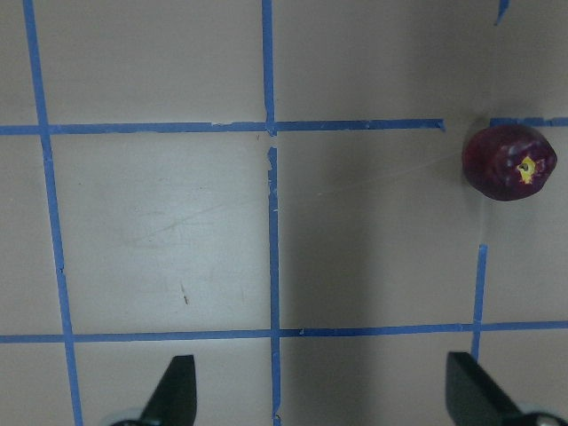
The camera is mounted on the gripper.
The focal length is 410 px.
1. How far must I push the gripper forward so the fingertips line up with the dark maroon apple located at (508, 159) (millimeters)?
233 mm
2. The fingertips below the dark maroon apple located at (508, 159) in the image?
yes
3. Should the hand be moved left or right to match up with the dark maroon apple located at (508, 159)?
right
